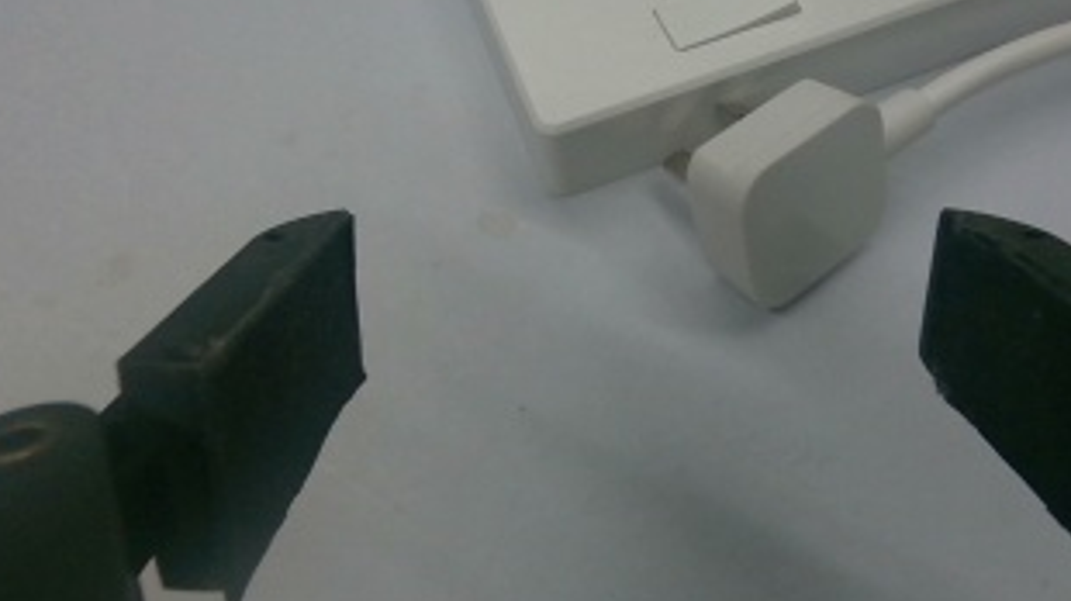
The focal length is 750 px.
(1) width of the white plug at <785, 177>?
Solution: Approximately 4 centimeters
